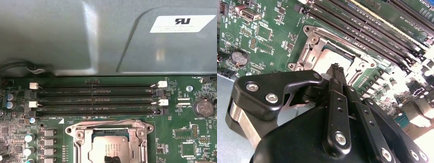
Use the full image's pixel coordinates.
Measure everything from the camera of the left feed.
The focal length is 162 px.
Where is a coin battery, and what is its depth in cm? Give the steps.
Pixel: (203, 108)
Edges: (193, 110), (213, 105)
Size in the image = √((213 − 193)² + (110 − 105)²) = 21 px
Physical size ≈ 2.4 cm
Depth = focal length × physical size / size in the image = 162 × 2.4 / 21 = 18.5 cm
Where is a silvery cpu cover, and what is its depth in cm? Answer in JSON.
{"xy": [109, 150], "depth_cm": 17.9}
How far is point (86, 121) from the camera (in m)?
0.189
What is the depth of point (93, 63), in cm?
15.9
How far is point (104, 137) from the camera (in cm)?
18.0
